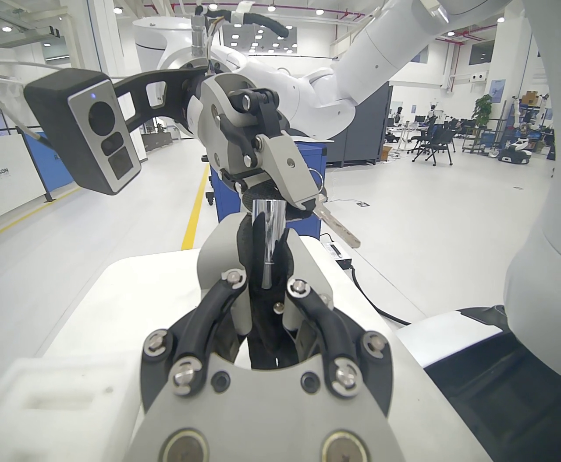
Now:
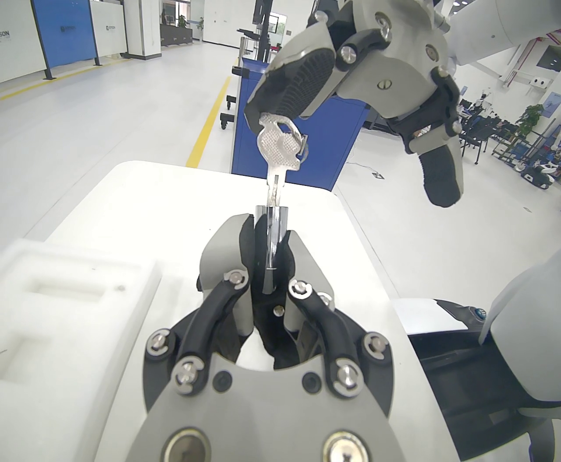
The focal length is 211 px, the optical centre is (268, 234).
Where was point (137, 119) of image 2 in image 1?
[133, 217]
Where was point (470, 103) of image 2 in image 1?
[424, 116]
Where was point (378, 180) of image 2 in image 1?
[363, 207]
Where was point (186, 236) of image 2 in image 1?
[173, 319]
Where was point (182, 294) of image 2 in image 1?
hidden
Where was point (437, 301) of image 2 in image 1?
[461, 311]
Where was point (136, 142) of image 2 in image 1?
[134, 237]
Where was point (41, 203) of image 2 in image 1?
[49, 317]
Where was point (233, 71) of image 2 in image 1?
[203, 159]
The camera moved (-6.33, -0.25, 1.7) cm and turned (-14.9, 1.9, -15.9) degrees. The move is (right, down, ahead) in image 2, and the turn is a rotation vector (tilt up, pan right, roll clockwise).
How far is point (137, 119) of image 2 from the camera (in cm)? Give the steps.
Match in image 1: (133, 217)
Lens distortion: too large to triangulate
Depth by eye ≈ 223.1 cm
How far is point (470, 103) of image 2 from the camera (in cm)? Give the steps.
Match in image 1: (424, 116)
Lens distortion: too large to triangulate
Depth by eye ≈ 506.6 cm
